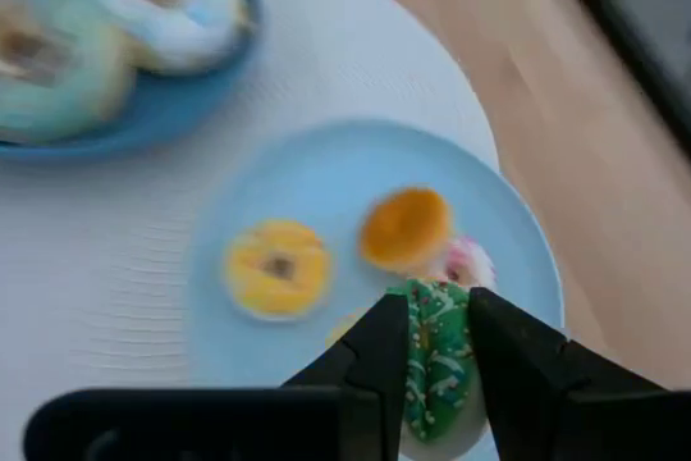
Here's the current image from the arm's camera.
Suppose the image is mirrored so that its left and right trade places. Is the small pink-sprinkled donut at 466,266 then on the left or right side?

Left

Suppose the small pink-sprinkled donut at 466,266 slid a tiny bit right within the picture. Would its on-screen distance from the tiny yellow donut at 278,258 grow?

Yes

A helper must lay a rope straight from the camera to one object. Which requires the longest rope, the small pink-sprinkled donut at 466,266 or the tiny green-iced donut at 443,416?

The small pink-sprinkled donut

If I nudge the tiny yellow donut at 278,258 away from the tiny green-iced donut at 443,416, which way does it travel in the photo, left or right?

Left

